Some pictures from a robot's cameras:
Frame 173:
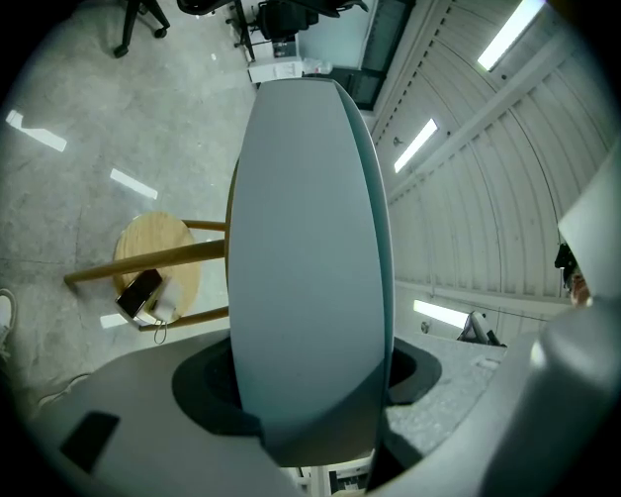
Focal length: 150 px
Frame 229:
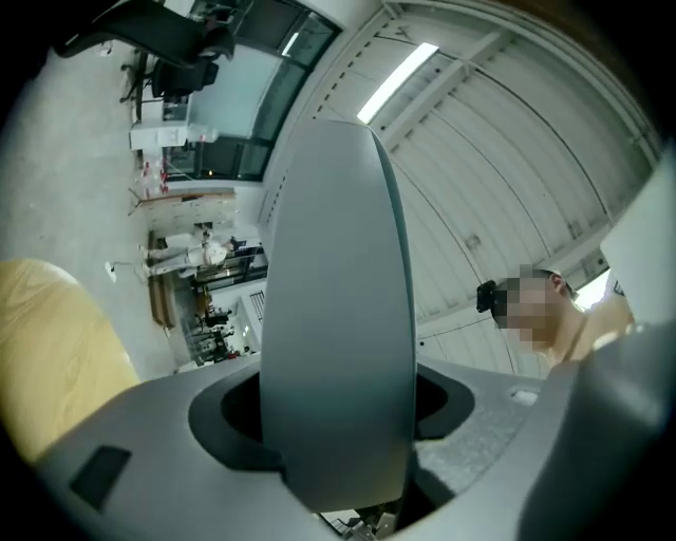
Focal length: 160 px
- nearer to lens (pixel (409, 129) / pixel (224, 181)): pixel (409, 129)
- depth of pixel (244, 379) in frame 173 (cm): 9.2
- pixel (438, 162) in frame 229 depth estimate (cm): 137.2
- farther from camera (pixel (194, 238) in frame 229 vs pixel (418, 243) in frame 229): pixel (194, 238) in frame 229
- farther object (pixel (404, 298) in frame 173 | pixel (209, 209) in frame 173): pixel (404, 298) in frame 173
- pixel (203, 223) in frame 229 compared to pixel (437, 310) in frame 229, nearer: pixel (437, 310) in frame 229
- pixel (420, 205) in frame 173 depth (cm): 244.5
